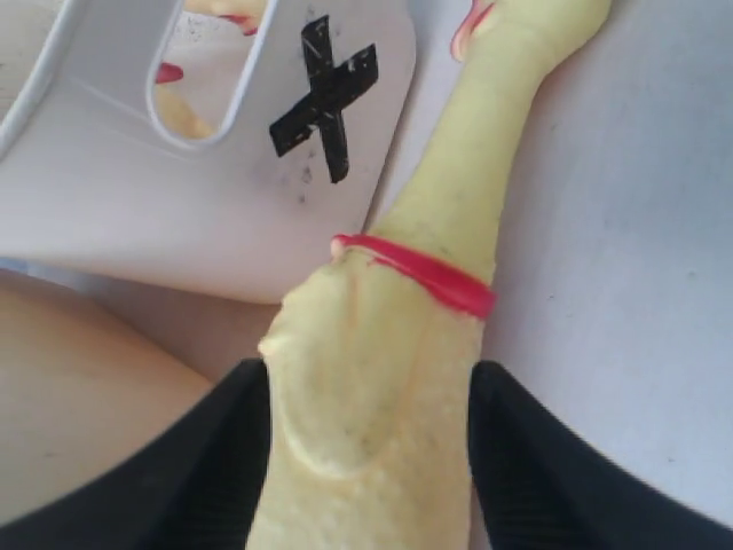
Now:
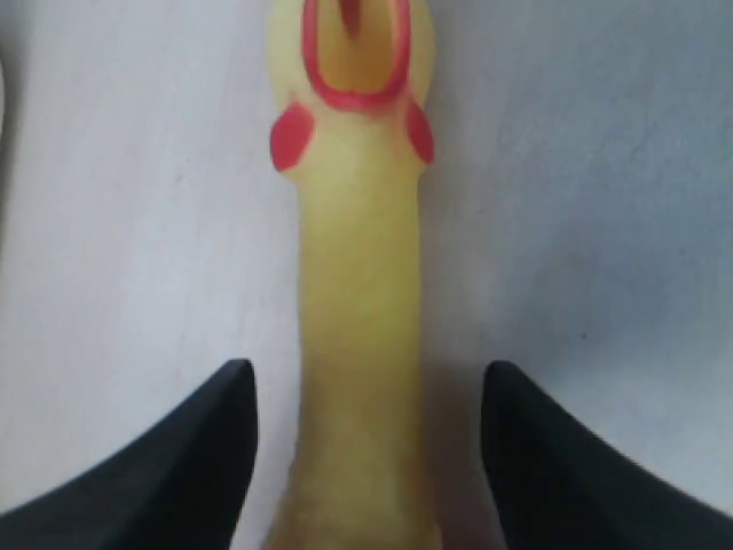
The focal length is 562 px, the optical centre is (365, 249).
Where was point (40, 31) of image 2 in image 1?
[446, 20]
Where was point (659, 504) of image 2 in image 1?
on the gripper
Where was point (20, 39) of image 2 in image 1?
[427, 25]
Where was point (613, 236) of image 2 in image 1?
out of view
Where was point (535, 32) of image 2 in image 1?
out of view
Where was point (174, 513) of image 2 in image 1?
on the gripper
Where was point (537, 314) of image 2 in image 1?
out of view
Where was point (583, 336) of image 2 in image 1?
out of view
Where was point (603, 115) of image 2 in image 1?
out of view
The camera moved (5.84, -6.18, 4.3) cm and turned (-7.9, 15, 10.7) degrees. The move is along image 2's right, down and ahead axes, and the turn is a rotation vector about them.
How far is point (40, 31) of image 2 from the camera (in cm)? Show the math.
Same point in image 1: (446, 20)
Lens distortion: small
Corrected for the turn = (446, 20) rotated by (7.9, -15, -10.7) degrees = (244, -76)
Parallax in x = 244 − 40 = 204 px
Pixels from centre = 244 − 365 = -121 px
Depth = (focal length × move right − pixels from centre × move ahead) ÷ parallax = (562 × 5.84 − (-121) × 4.3) ÷ 204 = (3282.08 − (-520.3)) ÷ 204 = 3802.38 ÷ 204 = 18.6 cm
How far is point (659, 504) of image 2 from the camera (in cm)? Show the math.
Same point in image 1: it moves with the camera, so can't triangulate
Depth by eye ≈ 6.9 cm
